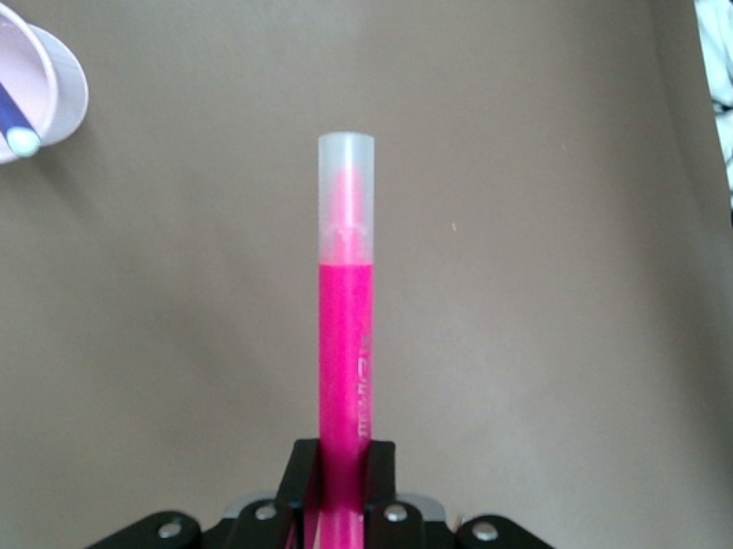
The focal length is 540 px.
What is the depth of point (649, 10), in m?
0.493
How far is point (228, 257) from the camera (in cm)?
45.0
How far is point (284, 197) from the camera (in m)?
0.449
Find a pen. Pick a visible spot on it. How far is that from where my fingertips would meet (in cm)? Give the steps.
Where the fingertips would meet: at (347, 474), depth ≈ 16.4 cm
Pen: at (346, 347), depth ≈ 13.8 cm
Ahead = object depth - fingertip depth = 13.8 - 16.4 = -2.6 cm
Right of the fingertips ≈ 0.2 cm
Down from the fingertips ≈ -4.2 cm
Distance = √(ahead² + right² + down²) = √((-2.6)² + 0.2² + (-4.2)²) = 4.9 cm
